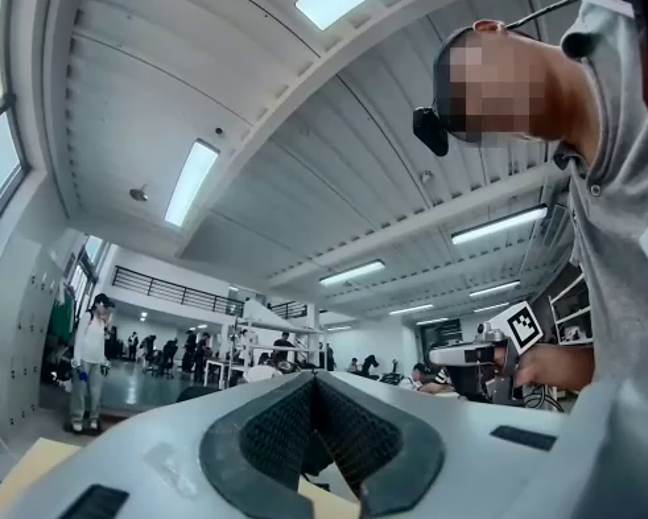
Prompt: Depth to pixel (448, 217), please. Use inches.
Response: 85.7 inches.

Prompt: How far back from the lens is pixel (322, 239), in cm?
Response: 292.4 centimetres.

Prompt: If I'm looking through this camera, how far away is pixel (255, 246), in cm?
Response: 304.1 centimetres.

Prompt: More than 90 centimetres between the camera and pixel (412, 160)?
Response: Yes.

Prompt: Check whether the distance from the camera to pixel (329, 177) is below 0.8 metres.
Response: No.

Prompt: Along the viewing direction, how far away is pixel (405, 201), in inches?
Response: 87.6 inches.

